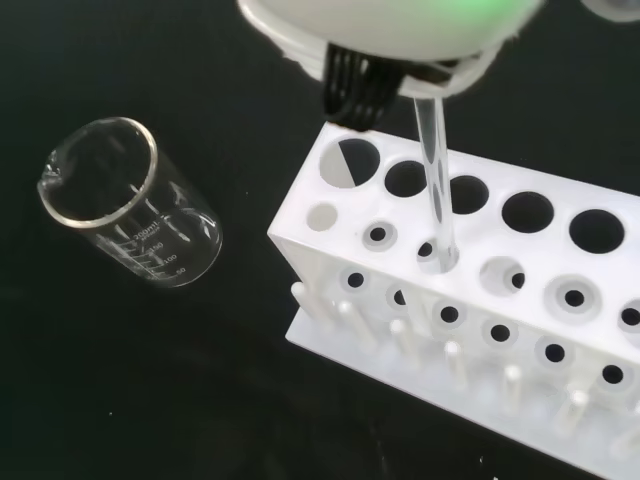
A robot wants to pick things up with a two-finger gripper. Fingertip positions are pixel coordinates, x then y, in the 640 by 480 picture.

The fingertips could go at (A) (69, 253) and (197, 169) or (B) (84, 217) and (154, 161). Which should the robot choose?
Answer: A

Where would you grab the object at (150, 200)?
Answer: [[64, 249], [180, 142]]

